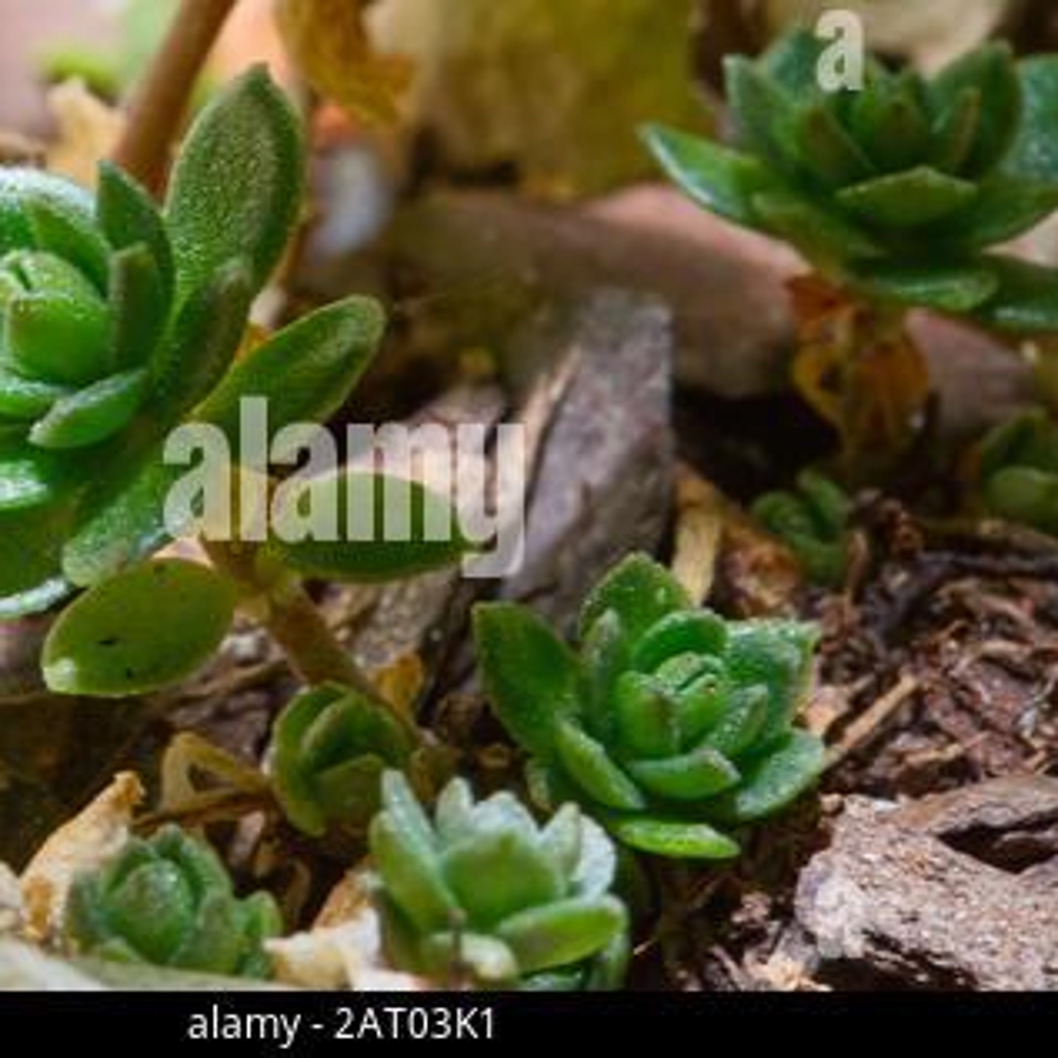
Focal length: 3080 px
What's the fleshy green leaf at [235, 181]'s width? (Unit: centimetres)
Approx. 0.6 cm
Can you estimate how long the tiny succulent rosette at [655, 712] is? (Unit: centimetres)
Approx. 1.6 cm
